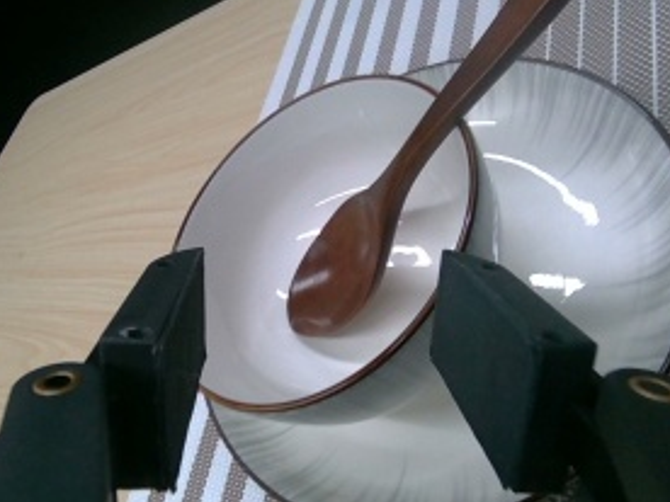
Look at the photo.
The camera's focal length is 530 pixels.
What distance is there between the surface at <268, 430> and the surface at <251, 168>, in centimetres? Around 10.1 cm, point to point.
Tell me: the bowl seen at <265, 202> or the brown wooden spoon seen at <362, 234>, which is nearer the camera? The brown wooden spoon.
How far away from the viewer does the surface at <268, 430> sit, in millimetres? Close to 200 mm.
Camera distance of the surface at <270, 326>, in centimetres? Roughly 20.6 cm from the viewpoint.
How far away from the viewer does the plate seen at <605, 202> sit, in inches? 7.2 in from the camera.
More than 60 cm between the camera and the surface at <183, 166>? no
